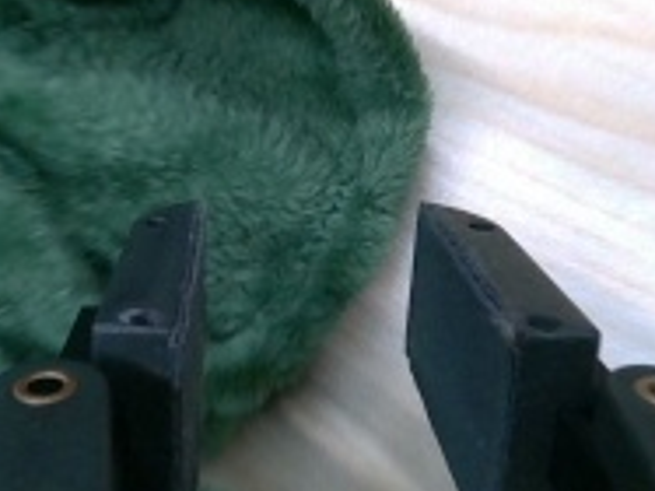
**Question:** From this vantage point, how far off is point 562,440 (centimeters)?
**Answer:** Roughly 7.7 cm from the viewpoint.

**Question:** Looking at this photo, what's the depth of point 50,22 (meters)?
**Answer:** The depth is 0.159 m.

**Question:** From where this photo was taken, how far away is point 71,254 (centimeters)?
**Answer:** Roughly 14.1 cm.

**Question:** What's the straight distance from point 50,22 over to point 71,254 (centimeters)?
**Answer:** Straight line: 5.5 cm.

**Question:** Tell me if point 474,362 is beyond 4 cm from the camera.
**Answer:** yep

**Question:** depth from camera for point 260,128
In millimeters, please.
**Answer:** It's about 160 mm away.

